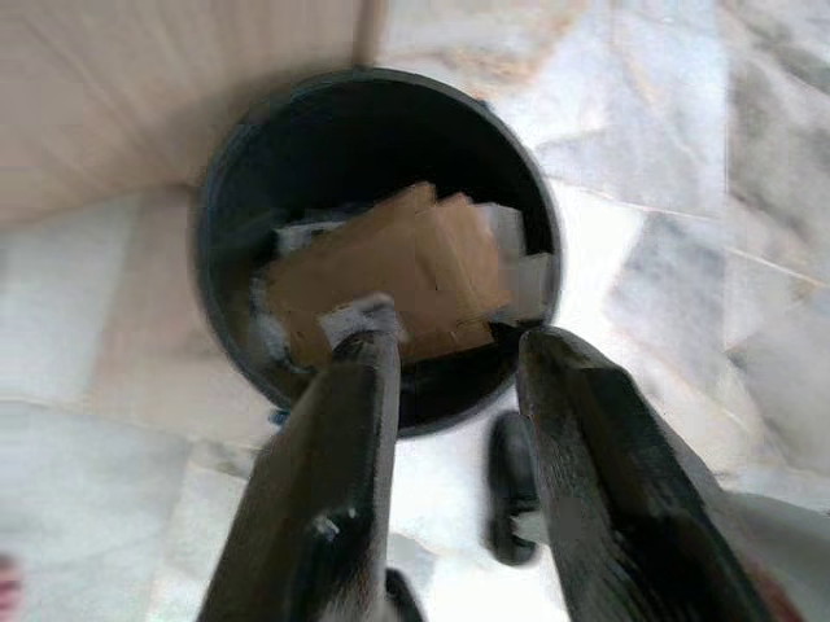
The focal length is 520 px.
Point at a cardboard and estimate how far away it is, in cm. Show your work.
Position in the image: (422, 252)
Edges: (357, 218), (420, 359)
Apparent span = √((420 − 357)² + (359 − 218)²) = 154 px
Real span ≈ 14.8 cm
Distance from the camera = focal length × real span / apparent span = 520 × 14.8 / 154 = 50.0 cm
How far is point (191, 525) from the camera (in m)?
0.58
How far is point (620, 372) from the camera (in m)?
0.07
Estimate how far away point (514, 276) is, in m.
0.45
